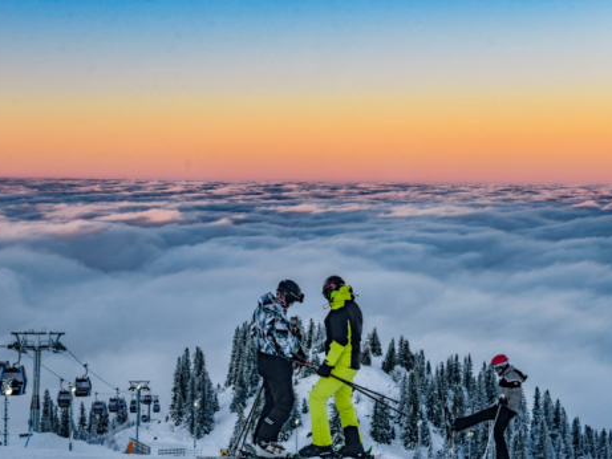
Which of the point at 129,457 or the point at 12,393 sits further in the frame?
the point at 12,393

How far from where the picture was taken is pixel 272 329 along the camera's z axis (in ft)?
33.3

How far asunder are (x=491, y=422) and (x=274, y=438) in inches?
177

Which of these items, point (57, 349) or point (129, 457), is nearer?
point (129, 457)

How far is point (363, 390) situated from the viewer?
11441 mm

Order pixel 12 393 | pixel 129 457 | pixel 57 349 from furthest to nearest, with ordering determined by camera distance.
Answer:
pixel 57 349, pixel 12 393, pixel 129 457

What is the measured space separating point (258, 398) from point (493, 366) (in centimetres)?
416

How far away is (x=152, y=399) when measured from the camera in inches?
2922

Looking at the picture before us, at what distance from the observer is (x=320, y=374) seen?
9750mm

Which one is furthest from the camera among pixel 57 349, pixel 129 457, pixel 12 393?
pixel 57 349

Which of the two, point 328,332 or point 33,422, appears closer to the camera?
point 328,332

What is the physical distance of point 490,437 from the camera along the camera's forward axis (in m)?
11.5

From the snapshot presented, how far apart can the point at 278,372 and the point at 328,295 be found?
59.2 inches

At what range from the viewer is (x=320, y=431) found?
10164 mm

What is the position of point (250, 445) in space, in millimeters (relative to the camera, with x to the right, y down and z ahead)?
(-922, 3569, 10303)

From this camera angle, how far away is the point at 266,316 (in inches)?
402

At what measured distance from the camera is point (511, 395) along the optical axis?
429 inches

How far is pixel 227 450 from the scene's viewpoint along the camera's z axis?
1177 cm

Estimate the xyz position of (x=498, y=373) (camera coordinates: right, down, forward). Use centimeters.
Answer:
(334, 251, 1104)

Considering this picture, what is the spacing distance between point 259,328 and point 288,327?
0.48 meters

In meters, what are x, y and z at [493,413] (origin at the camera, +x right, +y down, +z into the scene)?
(3.24, 3.20, 11.01)

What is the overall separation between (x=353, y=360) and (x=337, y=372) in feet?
1.04

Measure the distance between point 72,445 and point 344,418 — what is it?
24.2 m
